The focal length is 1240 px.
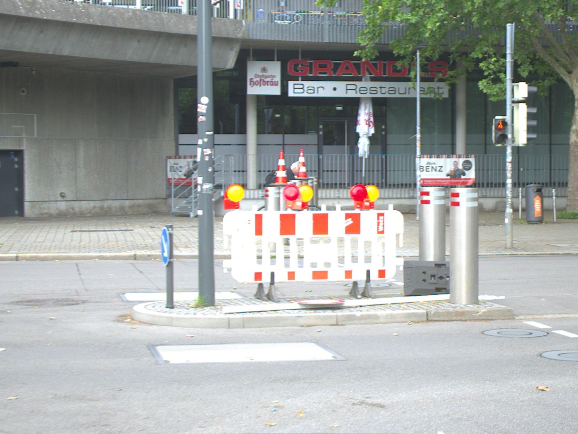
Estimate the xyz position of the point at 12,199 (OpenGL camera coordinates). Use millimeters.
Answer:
(-8720, 550, -39167)

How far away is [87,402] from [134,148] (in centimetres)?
3363

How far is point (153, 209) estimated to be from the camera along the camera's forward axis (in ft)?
139

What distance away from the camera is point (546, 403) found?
8.86 m

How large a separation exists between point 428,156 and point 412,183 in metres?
1.04

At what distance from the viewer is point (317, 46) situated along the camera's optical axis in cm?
4126

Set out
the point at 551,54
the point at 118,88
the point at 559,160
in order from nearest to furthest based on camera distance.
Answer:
the point at 551,54 → the point at 118,88 → the point at 559,160

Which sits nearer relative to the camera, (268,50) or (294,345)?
(294,345)

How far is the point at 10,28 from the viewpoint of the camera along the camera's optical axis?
1333 inches

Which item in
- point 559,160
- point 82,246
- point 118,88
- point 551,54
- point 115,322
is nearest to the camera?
point 115,322

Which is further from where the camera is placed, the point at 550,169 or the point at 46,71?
the point at 550,169

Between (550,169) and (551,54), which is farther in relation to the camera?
(550,169)

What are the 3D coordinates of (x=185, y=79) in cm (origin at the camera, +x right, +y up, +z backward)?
(-362, 478, -4342)

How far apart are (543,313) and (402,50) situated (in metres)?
29.5

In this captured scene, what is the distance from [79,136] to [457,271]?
89.9ft

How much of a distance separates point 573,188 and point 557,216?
414 centimetres

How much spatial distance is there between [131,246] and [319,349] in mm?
15245

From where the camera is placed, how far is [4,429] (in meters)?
7.82

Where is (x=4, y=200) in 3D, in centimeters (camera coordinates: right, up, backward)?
(-895, 52, -3901)

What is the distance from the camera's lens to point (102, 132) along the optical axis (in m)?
41.0

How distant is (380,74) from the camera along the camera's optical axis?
42203 millimetres

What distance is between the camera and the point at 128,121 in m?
41.7

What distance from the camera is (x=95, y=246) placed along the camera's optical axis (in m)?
26.0
